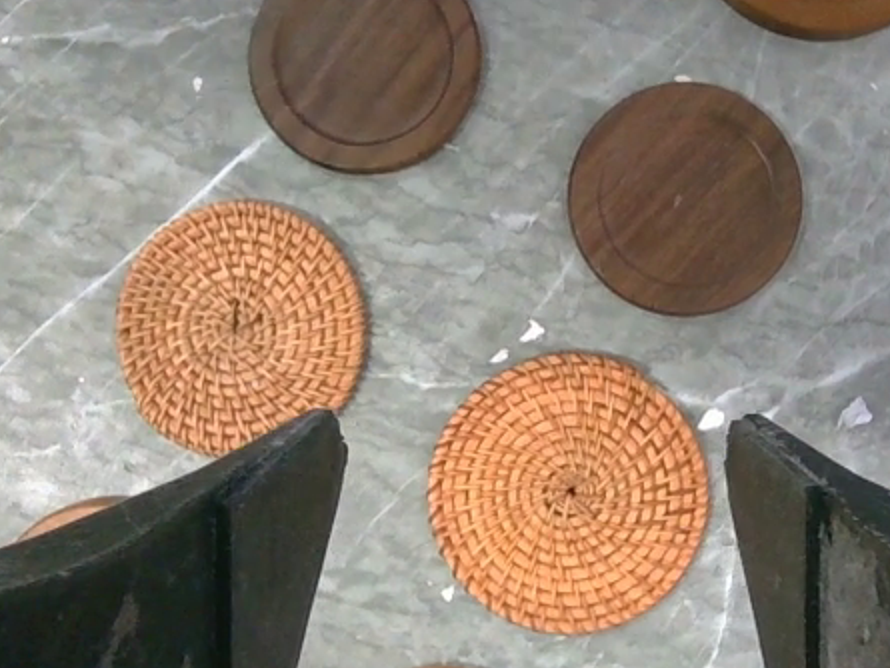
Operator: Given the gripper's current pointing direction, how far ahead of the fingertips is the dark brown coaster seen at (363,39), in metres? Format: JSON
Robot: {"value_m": 0.198}
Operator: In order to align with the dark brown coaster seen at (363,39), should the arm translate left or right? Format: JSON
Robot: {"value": "left"}
